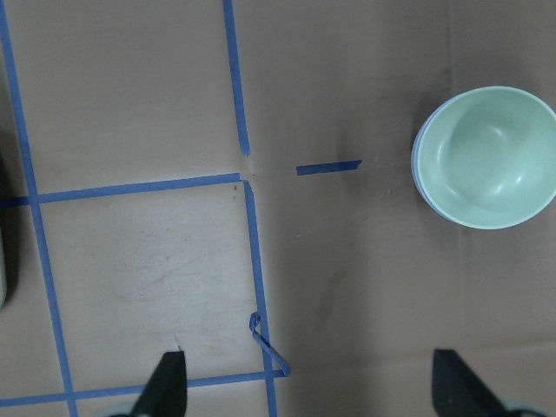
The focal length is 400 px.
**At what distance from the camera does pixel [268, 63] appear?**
roughly 17.2 in

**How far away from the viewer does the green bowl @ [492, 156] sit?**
roughly 17.4 in

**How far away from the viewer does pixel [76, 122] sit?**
roughly 17.4 in

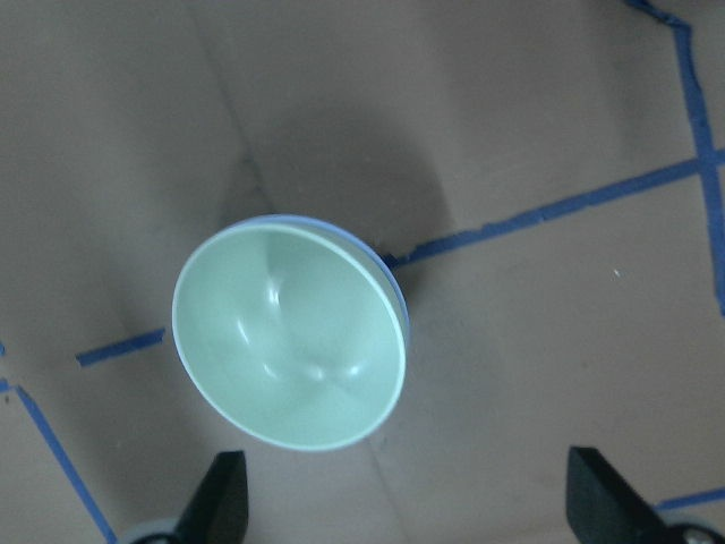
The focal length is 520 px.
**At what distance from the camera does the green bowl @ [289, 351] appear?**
roughly 13.5 in

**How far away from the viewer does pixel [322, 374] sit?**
roughly 13.4 in

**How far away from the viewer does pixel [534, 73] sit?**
roughly 11.5 in

